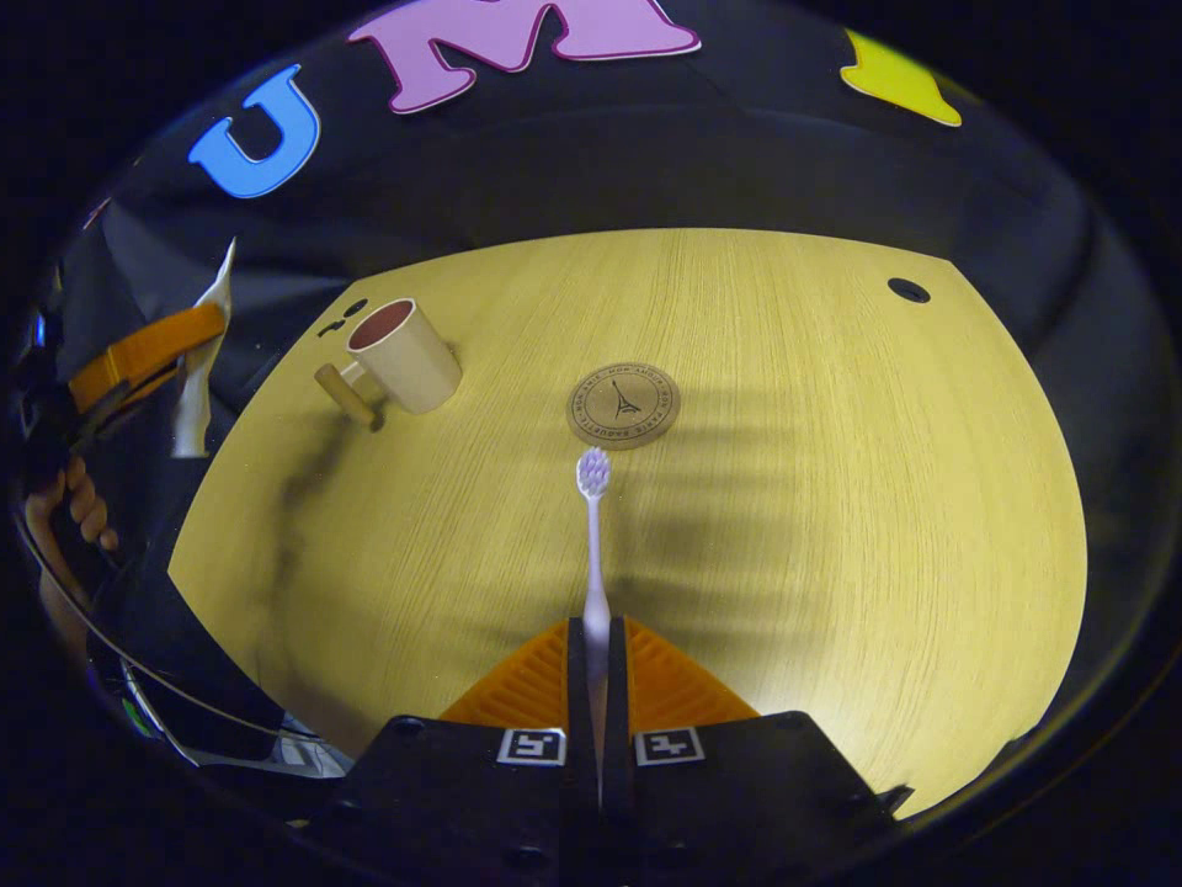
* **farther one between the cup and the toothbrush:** The cup.
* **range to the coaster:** 32.0 cm.
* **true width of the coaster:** 9.0 cm.
